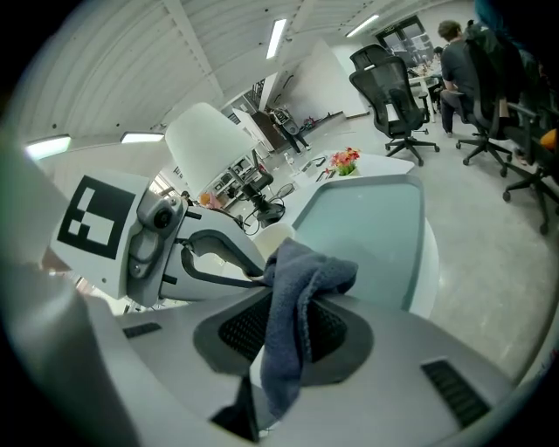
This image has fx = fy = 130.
> Can you measure point (244, 237) to point (251, 146)?
A: 3.0cm B: 22.5cm C: 11.5cm D: 5.9cm
B: 22.5cm
> Given point (393, 177) and point (175, 287), return the one closer to the camera.
A: point (175, 287) B: point (393, 177)
A: point (175, 287)
> Work out how far point (317, 202) is from the camera's viewpoint.
A: 109.6cm B: 33.1cm C: 199.5cm D: 60.3cm
B: 33.1cm
> Depth to point (251, 146), please.
A: 16.0cm B: 26.4cm
B: 26.4cm
> How much distance separates the camera from point (307, 333)?
A: 1.9cm B: 7.7cm C: 3.1cm D: 4.8cm
B: 7.7cm
> What's the range from the camera to point (244, 237)?
A: 6.8cm B: 27.8cm C: 13.8cm D: 3.4cm
C: 13.8cm
> Please report the distance between the lens and point (207, 136).
A: 94.4cm B: 10.6cm C: 21.9cm D: 45.5cm
C: 21.9cm
